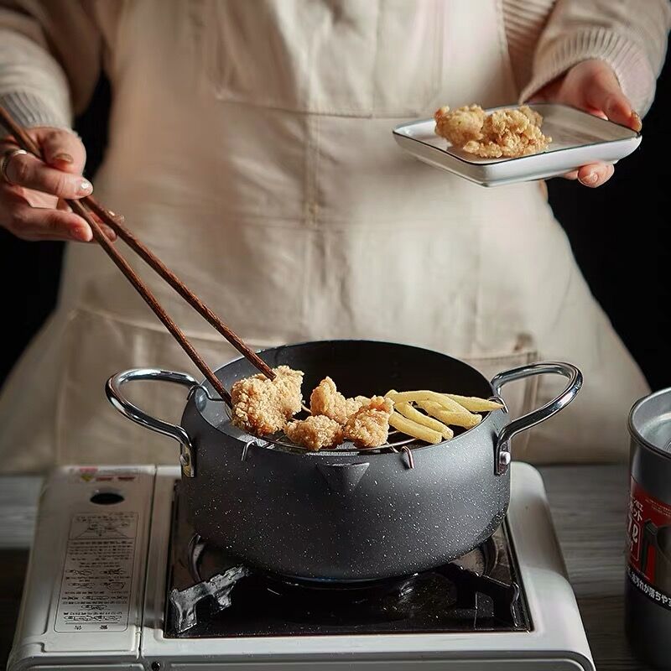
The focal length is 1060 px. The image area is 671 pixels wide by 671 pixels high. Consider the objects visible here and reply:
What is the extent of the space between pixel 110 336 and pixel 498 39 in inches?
28.6

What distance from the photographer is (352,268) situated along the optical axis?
154cm

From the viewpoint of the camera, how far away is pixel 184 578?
96 centimetres

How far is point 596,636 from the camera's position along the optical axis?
994mm

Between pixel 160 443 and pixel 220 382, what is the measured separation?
0.73m

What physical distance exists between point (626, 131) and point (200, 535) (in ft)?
2.20

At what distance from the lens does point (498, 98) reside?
5.07ft

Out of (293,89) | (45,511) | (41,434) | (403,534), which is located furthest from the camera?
(41,434)

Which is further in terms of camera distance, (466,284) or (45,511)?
(466,284)

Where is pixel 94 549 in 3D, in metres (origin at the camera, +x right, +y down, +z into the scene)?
(-0.23, 0.20, 1.00)

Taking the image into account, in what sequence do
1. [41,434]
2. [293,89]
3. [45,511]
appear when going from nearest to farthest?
[45,511] < [293,89] < [41,434]

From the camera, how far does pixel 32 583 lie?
0.95 metres

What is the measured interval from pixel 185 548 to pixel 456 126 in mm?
565

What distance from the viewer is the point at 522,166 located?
1124mm

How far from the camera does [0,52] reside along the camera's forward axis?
4.91 ft

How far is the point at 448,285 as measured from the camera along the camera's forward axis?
5.23 ft

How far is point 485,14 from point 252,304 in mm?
533

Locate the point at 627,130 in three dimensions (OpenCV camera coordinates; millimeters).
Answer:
(333, -234, 1213)

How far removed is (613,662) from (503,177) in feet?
1.61

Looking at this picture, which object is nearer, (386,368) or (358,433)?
(358,433)

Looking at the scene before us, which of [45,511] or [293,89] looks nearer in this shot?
[45,511]

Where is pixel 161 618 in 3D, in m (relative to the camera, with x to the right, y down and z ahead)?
(-0.15, 0.24, 0.89)

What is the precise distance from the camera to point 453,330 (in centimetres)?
162
